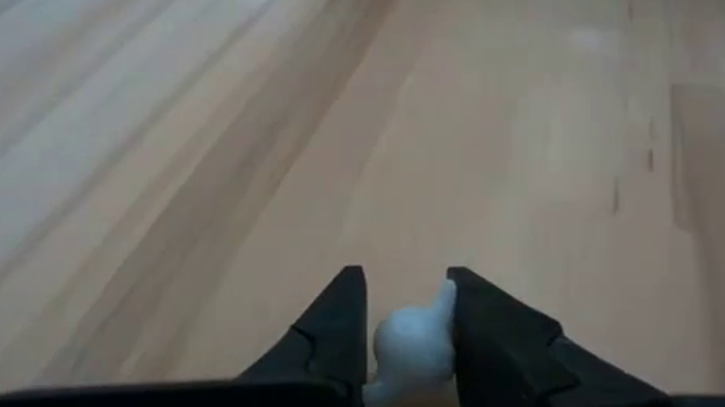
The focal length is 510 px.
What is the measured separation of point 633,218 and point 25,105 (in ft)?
0.59

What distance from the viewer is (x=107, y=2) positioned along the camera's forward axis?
0.20 m

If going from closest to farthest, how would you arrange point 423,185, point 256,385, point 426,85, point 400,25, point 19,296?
point 256,385, point 19,296, point 423,185, point 426,85, point 400,25

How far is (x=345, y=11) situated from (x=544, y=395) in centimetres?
16.9

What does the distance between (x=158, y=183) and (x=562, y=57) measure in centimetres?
14.2

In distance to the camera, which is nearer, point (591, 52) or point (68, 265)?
point (68, 265)

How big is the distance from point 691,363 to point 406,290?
0.211 ft

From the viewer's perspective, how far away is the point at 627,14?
0.656ft

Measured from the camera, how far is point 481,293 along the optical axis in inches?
3.66

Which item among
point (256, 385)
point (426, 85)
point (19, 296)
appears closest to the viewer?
point (256, 385)

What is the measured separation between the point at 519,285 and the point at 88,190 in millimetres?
114

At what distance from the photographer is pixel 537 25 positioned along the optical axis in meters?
0.19

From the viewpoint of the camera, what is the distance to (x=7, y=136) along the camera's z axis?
149mm

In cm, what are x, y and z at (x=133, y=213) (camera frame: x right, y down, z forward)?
(-5.8, 0.3, 13.2)

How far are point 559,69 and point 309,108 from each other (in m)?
0.09

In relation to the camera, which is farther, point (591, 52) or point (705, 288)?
point (591, 52)

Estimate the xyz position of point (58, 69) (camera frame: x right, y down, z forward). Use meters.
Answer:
(-0.100, -0.044, 0.170)

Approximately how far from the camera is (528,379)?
6.7 centimetres

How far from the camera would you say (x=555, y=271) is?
4.81 inches

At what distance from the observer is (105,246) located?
125 mm

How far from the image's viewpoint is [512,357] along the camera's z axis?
7.2 centimetres

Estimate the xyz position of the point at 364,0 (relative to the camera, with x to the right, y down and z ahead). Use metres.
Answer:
(0.001, -0.081, 0.203)
